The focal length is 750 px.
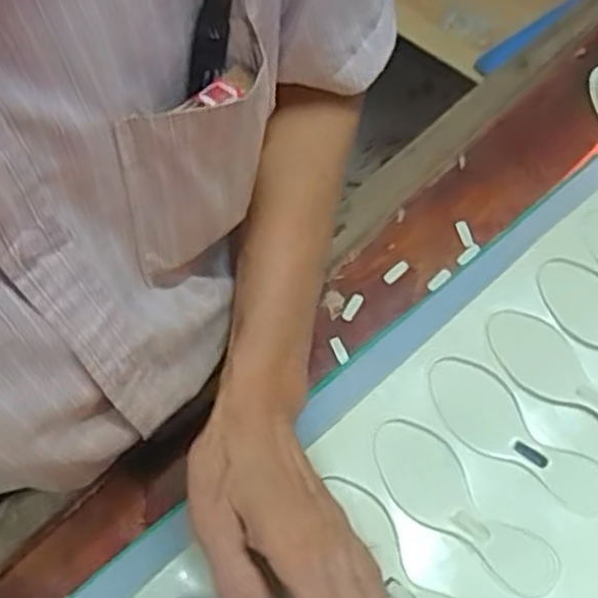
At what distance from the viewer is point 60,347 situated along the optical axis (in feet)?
1.029

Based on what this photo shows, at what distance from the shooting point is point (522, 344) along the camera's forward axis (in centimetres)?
48.7

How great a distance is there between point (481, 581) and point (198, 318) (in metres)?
0.219

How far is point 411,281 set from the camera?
22.25 inches

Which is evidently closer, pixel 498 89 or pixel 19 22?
pixel 19 22

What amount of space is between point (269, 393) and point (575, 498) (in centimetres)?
19.5

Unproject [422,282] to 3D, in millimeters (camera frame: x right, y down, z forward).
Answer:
(94, -10, 567)

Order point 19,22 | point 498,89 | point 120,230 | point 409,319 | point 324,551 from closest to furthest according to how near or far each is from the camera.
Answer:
point 19,22, point 120,230, point 324,551, point 409,319, point 498,89

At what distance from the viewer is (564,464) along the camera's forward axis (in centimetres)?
44.7

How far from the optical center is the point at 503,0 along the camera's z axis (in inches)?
41.72

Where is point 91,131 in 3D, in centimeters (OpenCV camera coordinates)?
(-7.5, -6.0, 28.2)

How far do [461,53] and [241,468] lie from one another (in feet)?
2.490

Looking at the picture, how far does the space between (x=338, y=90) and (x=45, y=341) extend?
0.685ft

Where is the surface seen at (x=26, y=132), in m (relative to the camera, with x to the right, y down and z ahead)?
(-0.089, -0.054, 0.256)

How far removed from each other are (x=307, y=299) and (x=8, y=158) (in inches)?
8.17

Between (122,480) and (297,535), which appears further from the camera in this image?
(122,480)

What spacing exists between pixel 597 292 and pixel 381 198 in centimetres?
17.6

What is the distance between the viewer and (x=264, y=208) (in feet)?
1.395

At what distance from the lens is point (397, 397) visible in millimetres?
469

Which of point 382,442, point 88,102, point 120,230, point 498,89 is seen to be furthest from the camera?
point 498,89

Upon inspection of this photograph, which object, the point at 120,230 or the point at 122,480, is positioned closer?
the point at 120,230

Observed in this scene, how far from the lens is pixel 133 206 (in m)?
0.328

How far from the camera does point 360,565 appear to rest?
393 mm
